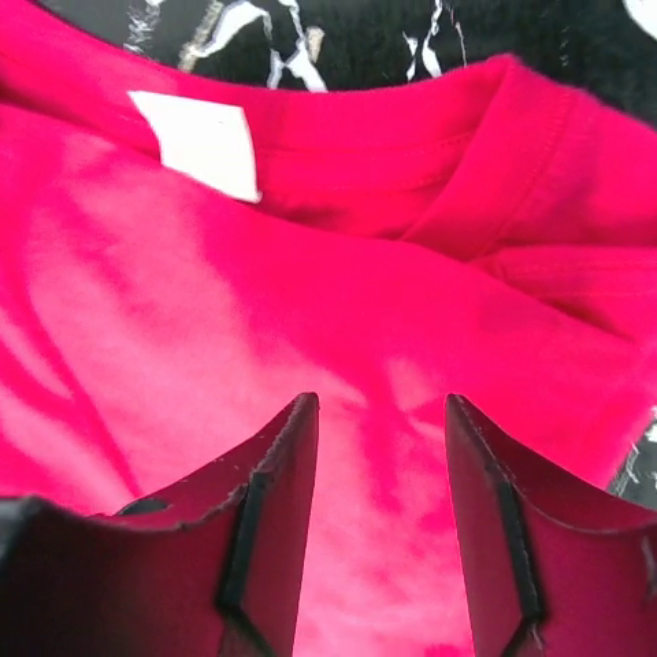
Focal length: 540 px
Query: Someone wants to drag the red cloth at x=479, y=233 to the white label. Do they drag it right or left in the picture?
Result: left
Query: With a forward move of 2 centimeters, do the fingertips end up beyond where they'd be level with the red cloth at x=479, y=233?
Result: nope
